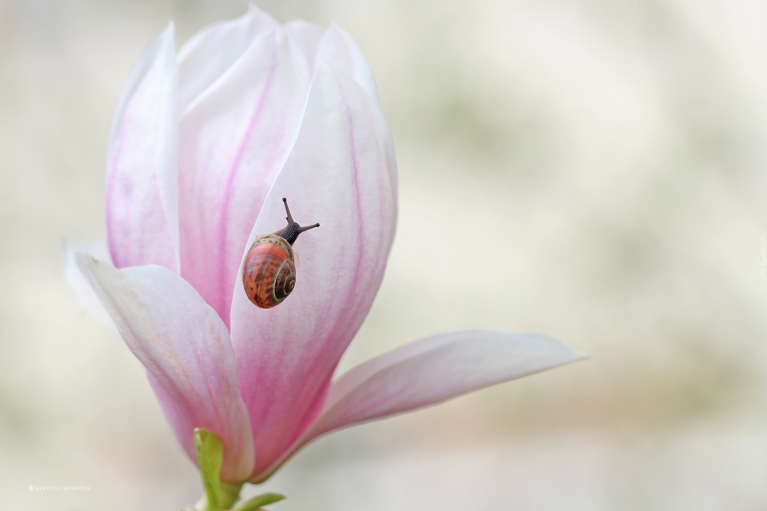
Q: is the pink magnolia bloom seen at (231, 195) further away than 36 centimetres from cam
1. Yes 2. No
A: 2
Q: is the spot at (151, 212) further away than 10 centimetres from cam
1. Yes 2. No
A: 1
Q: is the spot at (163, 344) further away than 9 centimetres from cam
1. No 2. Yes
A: 2
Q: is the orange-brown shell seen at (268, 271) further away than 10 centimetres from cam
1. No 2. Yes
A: 2
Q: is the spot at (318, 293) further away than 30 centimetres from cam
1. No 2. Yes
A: 1
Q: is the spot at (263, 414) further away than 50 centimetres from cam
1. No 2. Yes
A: 1
